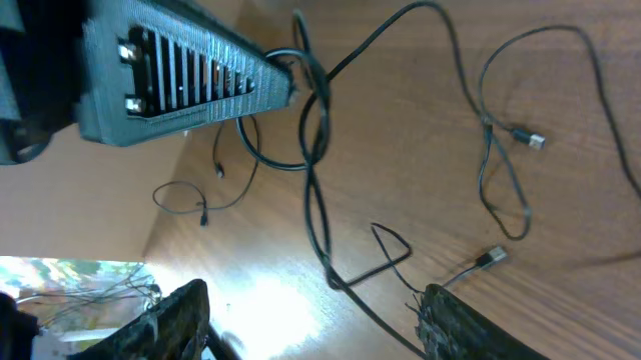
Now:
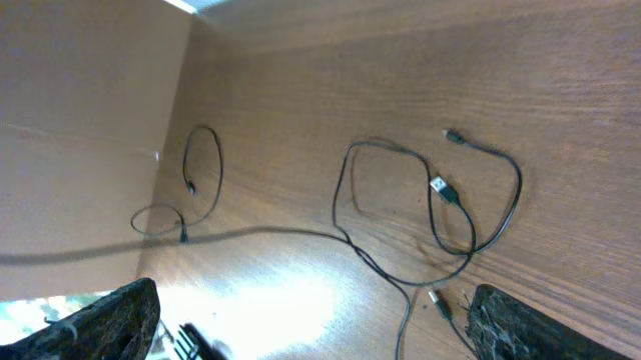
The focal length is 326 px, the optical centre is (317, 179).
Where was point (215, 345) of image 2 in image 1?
[225, 337]
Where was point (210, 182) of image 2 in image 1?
[243, 169]
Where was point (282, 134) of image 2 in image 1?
[334, 133]
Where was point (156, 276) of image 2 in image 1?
[167, 254]
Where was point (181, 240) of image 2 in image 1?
[201, 223]
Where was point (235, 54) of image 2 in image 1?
[289, 43]
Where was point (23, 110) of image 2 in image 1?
hidden
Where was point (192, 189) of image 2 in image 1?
[221, 173]
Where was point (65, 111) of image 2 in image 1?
hidden
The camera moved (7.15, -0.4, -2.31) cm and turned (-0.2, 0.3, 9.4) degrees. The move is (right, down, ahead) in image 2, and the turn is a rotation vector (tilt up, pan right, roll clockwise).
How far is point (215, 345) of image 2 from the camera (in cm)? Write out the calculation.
Same point in image 1: (225, 337)
Lens distortion: small
Without the rotation = (225, 337) rotated by (0.2, -0.3, -9.4) degrees = (250, 349)
Parallax in x = 250 - 215 = 35 px
Pixels from centre = 250 - 317 = -67 px
Depth = (focal length · move right - pixels from centre · move ahead) / parallax = (326 · 7.15 - (-67) · (-2.31)) / 35 = (2330.9 - 154.77) / 35 = 2176.13 / 35 = 62.2 cm
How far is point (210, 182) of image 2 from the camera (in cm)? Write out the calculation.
Same point in image 1: (243, 169)
Lens distortion: small
Without the rotation = (243, 169) rotated by (0.2, -0.3, -9.4) degrees = (240, 180)
Parallax in x = 240 - 210 = 30 px
Pixels from centre = 240 - 317 = -77 px
Depth = (focal length · move right - pixels from centre · move ahead) / parallax = (326 · 7.15 - (-77) · (-2.31)) / 30 = (2330.9 - 177.87) / 30 = 2153.03 / 30 = 71.8 cm
